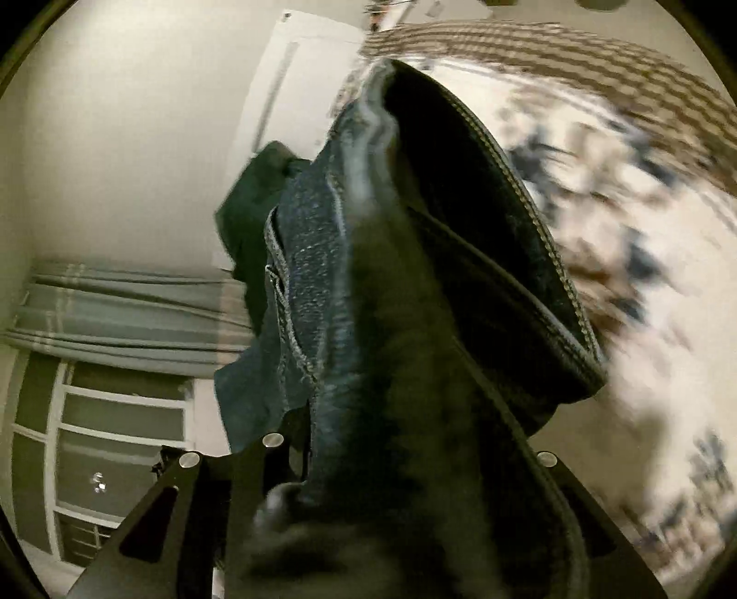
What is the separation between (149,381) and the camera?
1.468m

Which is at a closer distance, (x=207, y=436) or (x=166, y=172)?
(x=166, y=172)

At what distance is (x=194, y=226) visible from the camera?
1.437 m

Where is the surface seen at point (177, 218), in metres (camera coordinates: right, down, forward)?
(-1.095, -0.555, 1.348)

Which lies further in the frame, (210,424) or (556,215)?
(210,424)

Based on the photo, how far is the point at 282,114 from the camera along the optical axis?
1094mm

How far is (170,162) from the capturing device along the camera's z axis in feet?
3.565

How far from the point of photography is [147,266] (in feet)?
4.834

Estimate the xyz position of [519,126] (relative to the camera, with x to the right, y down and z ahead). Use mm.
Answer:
(188, -219, 240)

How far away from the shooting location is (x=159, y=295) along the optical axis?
148.2 cm

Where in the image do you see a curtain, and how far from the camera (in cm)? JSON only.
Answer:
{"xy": [129, 304], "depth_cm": 132.3}

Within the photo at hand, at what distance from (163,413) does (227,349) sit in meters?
0.648

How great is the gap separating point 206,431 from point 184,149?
1.648 meters

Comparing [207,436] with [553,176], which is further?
[207,436]

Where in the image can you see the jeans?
(414, 322)

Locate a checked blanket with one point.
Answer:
(576, 60)

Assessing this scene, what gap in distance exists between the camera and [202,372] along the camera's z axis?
158.5 cm

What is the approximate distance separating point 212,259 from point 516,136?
1.847m

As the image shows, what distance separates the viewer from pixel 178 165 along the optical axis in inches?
44.08

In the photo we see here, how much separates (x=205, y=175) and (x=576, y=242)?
1.621m

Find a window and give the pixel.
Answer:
(115, 437)
